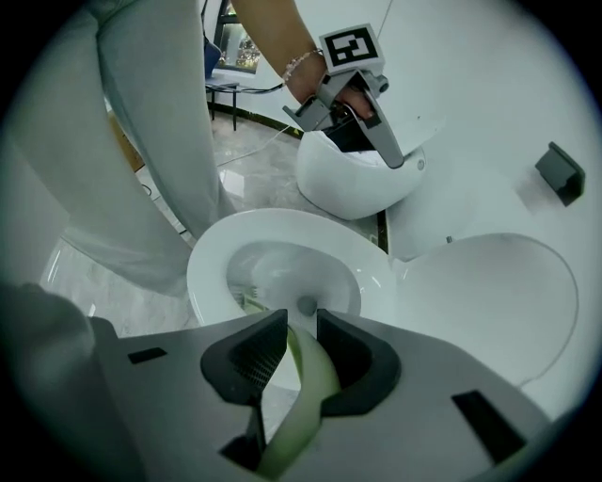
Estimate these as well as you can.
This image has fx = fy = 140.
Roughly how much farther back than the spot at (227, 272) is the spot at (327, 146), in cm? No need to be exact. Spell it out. Thirty-one centimetres.
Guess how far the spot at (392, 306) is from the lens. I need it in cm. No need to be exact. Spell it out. Thirty centimetres.
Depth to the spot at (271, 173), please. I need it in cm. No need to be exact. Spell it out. Ninety-three centimetres.
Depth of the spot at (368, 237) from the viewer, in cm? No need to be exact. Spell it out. Eighty-six centimetres.
